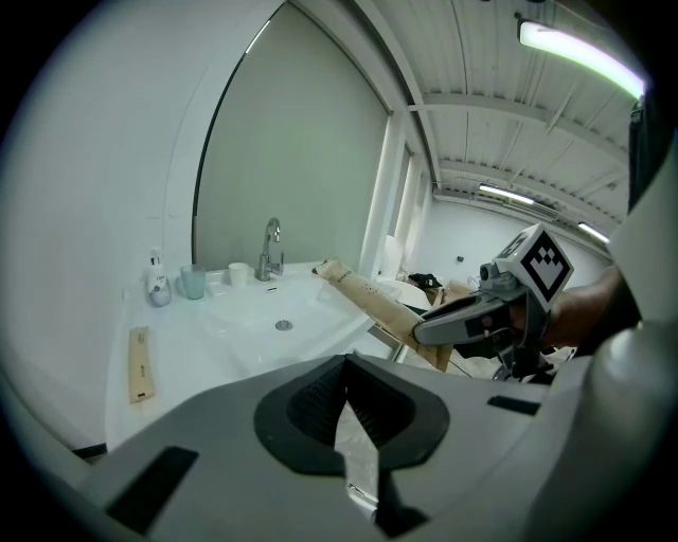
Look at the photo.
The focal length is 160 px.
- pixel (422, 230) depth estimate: 345 centimeters
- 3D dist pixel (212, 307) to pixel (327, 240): 96 centimeters
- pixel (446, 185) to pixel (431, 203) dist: 64 centimeters
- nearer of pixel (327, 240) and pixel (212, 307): pixel (212, 307)
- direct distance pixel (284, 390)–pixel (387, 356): 77 centimeters
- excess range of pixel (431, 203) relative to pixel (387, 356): 317 centimeters
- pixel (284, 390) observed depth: 6 centimeters
